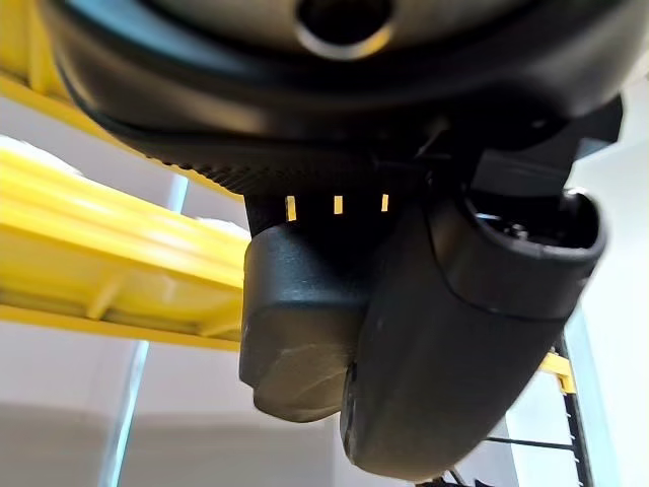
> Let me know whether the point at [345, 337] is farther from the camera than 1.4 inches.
Yep.
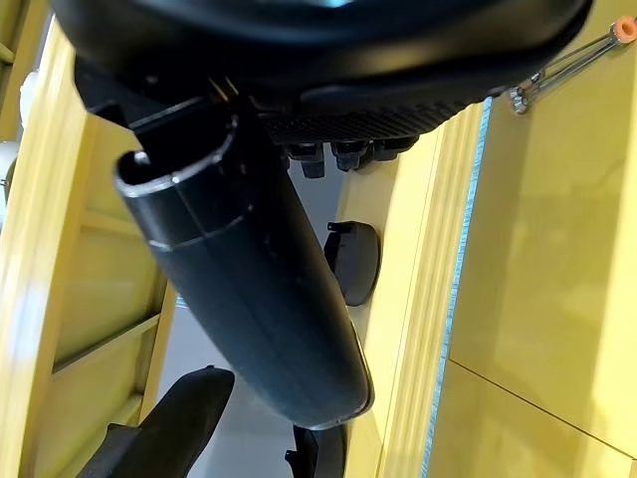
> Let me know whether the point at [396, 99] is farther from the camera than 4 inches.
Nope.
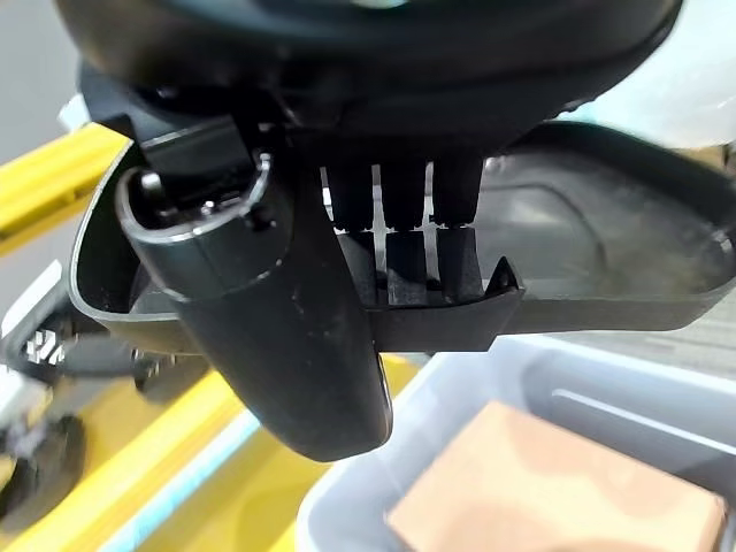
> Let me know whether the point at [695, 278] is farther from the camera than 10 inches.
Nope.
